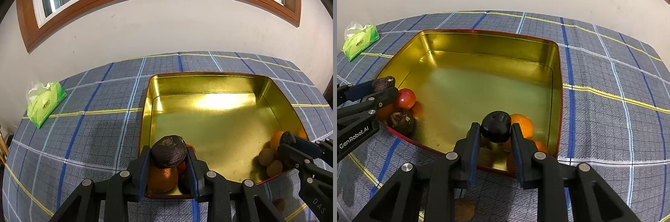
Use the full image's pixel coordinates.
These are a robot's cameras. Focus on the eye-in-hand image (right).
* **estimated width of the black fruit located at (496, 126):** 1 inch
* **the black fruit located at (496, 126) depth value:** 4 inches
